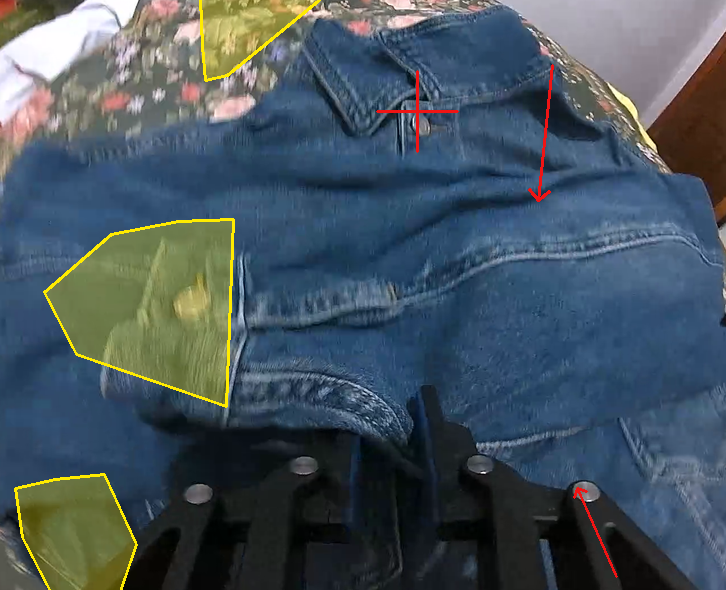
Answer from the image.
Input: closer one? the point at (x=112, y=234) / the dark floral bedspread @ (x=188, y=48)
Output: The point at (x=112, y=234).
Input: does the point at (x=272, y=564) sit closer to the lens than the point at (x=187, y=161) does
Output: Yes.
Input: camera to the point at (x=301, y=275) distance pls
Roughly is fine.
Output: 6 in.
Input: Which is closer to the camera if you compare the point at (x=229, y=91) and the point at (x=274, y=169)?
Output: The point at (x=274, y=169).
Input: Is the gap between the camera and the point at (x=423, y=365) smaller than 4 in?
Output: No.
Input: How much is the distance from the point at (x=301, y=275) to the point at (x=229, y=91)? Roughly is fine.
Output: 7 in.
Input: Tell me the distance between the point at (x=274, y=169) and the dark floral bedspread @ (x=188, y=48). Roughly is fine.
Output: 7 in.
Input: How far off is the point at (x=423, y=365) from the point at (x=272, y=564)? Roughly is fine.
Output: 4 in.
